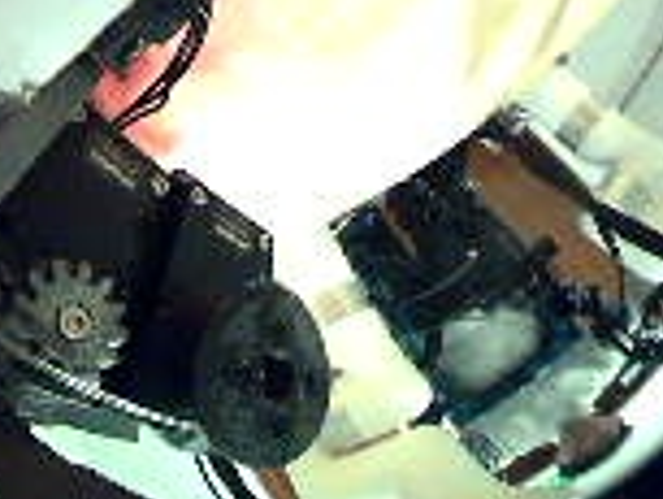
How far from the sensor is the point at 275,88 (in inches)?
7.02

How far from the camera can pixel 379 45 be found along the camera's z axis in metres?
0.184

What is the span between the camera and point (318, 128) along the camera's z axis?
24.0cm

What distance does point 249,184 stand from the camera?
0.274 m

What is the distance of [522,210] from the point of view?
1.704m

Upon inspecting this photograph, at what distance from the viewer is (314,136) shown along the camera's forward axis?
0.248 m

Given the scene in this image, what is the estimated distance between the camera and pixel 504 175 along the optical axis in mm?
1710

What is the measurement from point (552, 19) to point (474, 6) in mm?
202

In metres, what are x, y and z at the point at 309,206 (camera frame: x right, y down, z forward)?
(-0.023, -0.046, 0.377)

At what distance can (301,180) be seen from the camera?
30.7cm

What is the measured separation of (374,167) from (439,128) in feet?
0.283

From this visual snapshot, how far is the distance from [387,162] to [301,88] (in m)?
0.197

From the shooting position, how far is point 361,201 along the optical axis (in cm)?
44.5

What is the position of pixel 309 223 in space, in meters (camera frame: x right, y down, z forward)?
(-0.026, -0.032, 0.432)

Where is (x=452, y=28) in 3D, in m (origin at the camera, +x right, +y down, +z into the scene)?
(0.099, -0.147, 0.207)
